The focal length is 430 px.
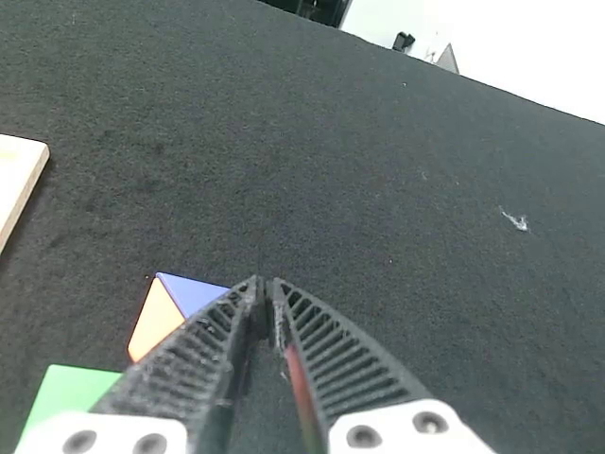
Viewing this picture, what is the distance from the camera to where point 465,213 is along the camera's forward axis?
0.27 m

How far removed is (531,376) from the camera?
21.4 centimetres

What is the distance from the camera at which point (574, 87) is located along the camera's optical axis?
2.229ft

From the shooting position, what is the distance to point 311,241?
0.749 feet

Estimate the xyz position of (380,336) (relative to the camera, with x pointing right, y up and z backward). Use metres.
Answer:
(0.040, -0.056, -0.206)

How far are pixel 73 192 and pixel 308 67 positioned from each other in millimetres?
190

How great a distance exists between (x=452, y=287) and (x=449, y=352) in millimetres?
38

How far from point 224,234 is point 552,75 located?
728mm

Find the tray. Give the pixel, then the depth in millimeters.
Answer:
(19, 175), 206 millimeters

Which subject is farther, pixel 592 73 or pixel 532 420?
pixel 592 73

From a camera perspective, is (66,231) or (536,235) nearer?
(66,231)

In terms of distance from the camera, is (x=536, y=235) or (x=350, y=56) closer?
(x=536, y=235)

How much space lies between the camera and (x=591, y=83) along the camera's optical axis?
0.66m

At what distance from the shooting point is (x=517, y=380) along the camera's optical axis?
0.21 meters

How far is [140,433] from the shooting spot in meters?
0.07

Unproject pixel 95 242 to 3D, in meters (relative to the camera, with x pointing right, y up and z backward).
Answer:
(-0.093, -0.010, -0.199)

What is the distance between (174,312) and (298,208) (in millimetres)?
90

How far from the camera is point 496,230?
26.9 centimetres
